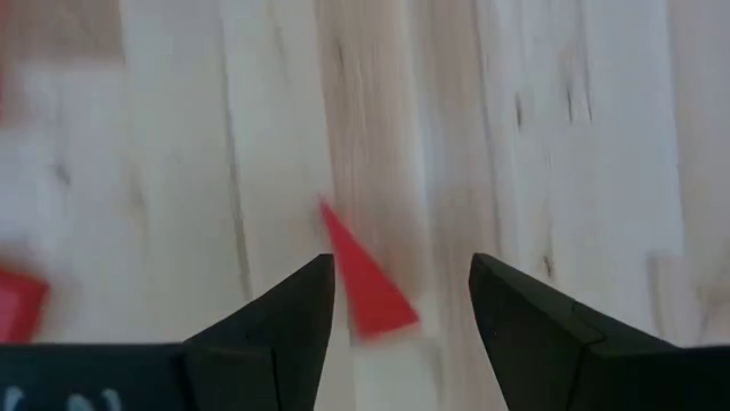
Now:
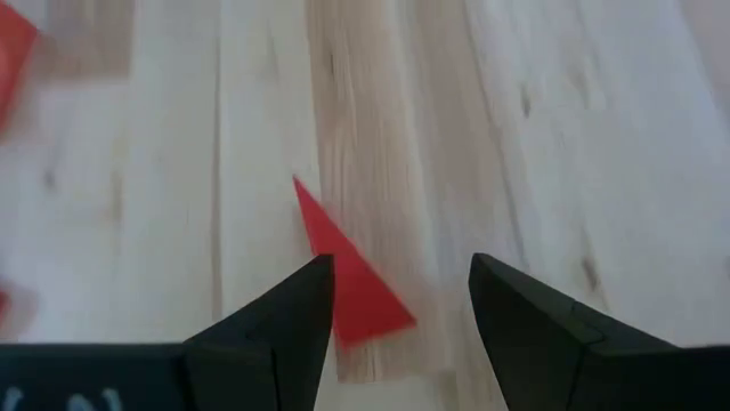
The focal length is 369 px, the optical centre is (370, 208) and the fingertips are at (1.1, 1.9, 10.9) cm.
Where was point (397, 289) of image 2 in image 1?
[400, 284]
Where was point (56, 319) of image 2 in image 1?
[97, 306]
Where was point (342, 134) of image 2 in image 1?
[352, 131]
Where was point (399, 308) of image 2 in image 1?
[404, 305]
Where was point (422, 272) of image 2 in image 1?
[421, 270]
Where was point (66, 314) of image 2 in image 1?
[106, 302]
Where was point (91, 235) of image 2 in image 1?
[118, 230]
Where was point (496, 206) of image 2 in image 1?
[485, 208]
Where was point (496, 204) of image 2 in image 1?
[485, 208]
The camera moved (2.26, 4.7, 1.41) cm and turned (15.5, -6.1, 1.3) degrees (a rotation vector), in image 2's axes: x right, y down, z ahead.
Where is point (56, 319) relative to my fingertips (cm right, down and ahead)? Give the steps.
Same point in image 1: (97, 306)
Lens distortion: small
With the camera's turn undone = (97, 306) rotated by (-15.5, 6.1, -1.3) degrees = (130, 418)
Parallax in y = 418 - 319 = 99 px
Pixels from centre = 418 - 208 = 210 px
Depth = (focal length * move down - pixels from centre * move ahead) / parallax = (369 * 4.7 - 210 * 1.41) / 99 = (1734.3 - 296.1) / 99 = 1438.2 / 99 = 14.5 cm
Right of the camera ≈ -12.5 cm
Down from the camera ≈ 4.4 cm
From the fingertips = (right, down, depth) - fingertips = (-12.5, 4.4, 14.5) - (1.1, 1.9, 10.9) = (-13.6, 2.5, 3.6) cm
Between the fingers? no
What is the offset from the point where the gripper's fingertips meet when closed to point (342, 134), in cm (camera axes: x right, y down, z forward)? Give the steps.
Same point in image 1: (352, 131)
Lens distortion: small
With the camera's turn undone = (352, 131) rotated by (-15.5, 6.1, -1.3) degrees = (391, 232)
Parallax in y = 232 - 134 = 98 px
Pixels from centre = 232 - 208 = 24 px
Depth = (focal length * move down - pixels from centre * move ahead) / parallax = (369 * 4.7 - 24 * 1.41) / 98 = (1734.3 - 33.84) / 98 = 1700.46 / 98 = 17.4 cm
Right of the camera = (x - centre x) * depth / focal length = (342 - 370) * 17.4 / 369 = -1.3 cm
Down from the camera = (y - centre y) * depth / focal length = (134 - 208) * 17.4 / 369 = -3.5 cm
From the fingertips = (right, down, depth) - fingertips = (-1.3, -3.5, 17.4) - (1.1, 1.9, 10.9) = (-2.4, -5.4, 6.5) cm
Between the fingers? no
